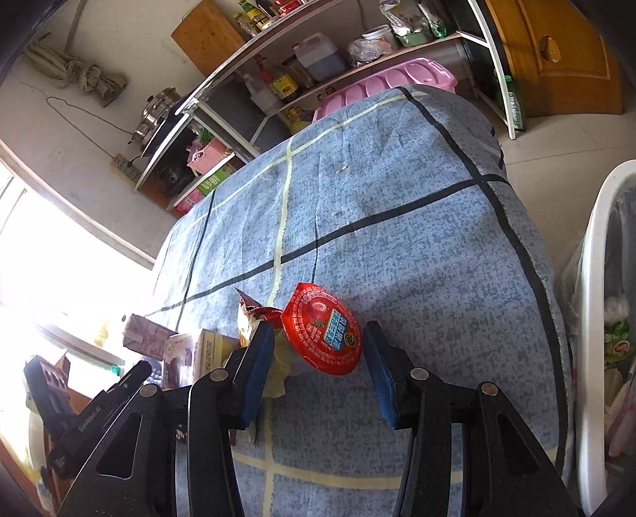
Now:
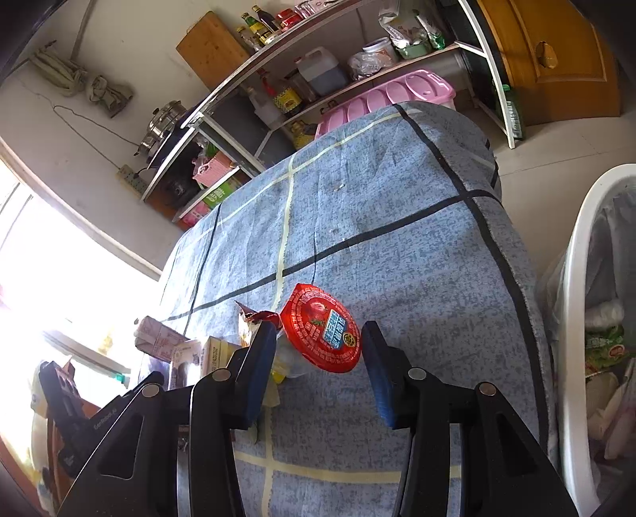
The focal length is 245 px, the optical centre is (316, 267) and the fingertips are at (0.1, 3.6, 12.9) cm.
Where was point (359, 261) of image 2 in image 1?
[365, 246]
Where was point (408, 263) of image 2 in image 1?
[422, 250]
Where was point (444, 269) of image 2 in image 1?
[461, 256]
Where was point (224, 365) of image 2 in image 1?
[221, 363]
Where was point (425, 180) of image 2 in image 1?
[435, 162]
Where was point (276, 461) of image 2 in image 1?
[277, 464]
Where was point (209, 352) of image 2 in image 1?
[202, 346]
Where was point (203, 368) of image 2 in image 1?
[196, 363]
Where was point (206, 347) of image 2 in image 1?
[200, 341]
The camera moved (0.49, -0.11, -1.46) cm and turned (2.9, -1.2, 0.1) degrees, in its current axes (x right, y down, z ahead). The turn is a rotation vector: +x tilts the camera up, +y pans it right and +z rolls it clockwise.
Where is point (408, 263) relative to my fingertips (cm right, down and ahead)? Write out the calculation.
Same point in image 1: (422, 250)
Lens distortion: small
Corrected for the turn = (422, 250) rotated by (-2.9, 1.2, -0.1) degrees = (428, 262)
Shift in x = 428 - 408 = 20 px
Pixels from centre = 428 - 316 = 112 px
Depth = (focal length * move right - pixels from centre * move ahead) / shift = (245 * 0.49 - 112 * (-1.46)) / 20 = (120.05 - (-163.52)) / 20 = 283.57 / 20 = 14.2 cm
Right of the camera ≈ 5.6 cm
Down from the camera ≈ -0.2 cm
Offset = (right, down, depth) - fingertips = (5.6, -0.2, 14.2) - (0.1, 3.6, 12.9) = (5.5, -3.8, 1.3) cm
Would the fingertips close on that exact spot? no
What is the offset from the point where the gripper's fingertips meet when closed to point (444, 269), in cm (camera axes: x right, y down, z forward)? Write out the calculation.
Same point in image 1: (461, 256)
Lens distortion: too large to triangulate
Depth ≈ 12.2 cm
Right of the camera ≈ 7.0 cm
Down from the camera ≈ 0.1 cm
Offset = (right, down, depth) - fingertips = (7.0, 0.1, 12.2) - (0.1, 3.6, 12.9) = (6.9, -3.5, -0.7) cm
Would the fingertips close on that exact spot? no
